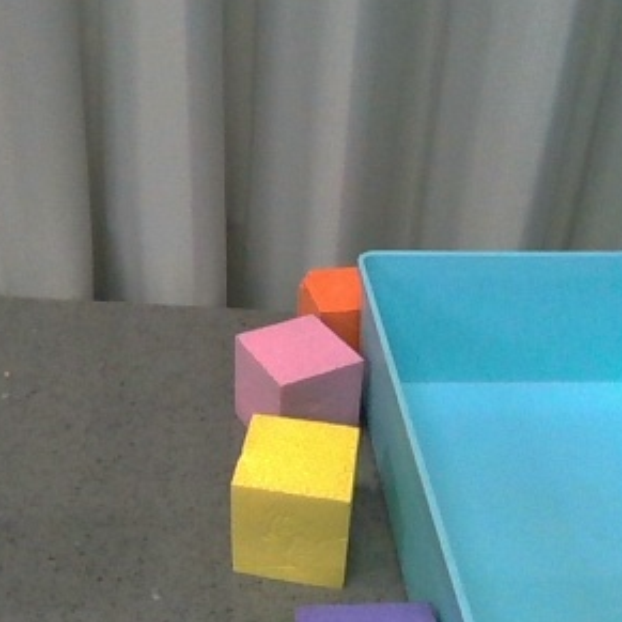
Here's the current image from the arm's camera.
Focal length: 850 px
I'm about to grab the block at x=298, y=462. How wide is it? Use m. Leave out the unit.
0.058
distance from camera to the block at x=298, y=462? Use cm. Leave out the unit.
43.5
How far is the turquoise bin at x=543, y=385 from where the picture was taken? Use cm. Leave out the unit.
60.0
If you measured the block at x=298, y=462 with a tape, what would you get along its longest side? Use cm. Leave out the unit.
8.3
